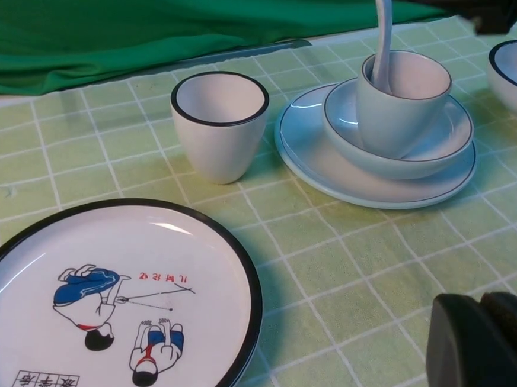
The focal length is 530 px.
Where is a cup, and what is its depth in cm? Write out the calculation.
Location: (219, 98)
Endpoints: (219, 71), (219, 184)
Size in pixels = 184 − 71 = 113 px
Physical size ≈ 9.2 cm
Depth = focal length × physical size / size in pixels = 530 × 9.2 / 113 = 43.2 cm
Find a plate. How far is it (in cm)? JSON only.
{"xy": [109, 311], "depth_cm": 35.4}
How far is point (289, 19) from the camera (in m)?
0.608
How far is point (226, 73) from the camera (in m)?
0.438
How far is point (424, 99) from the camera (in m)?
0.405
